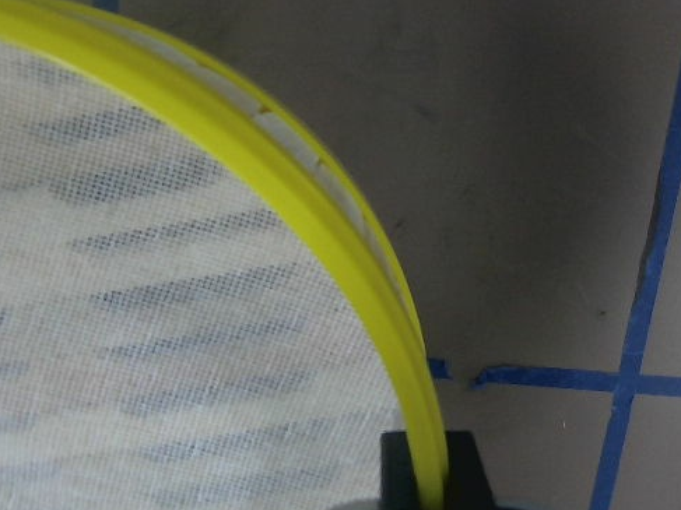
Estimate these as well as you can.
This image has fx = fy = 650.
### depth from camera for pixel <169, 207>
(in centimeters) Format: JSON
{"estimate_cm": 15.3}

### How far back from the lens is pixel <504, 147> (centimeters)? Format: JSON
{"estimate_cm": 26.8}

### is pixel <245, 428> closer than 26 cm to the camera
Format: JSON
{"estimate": true}

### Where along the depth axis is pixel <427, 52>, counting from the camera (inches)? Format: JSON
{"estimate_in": 10.2}

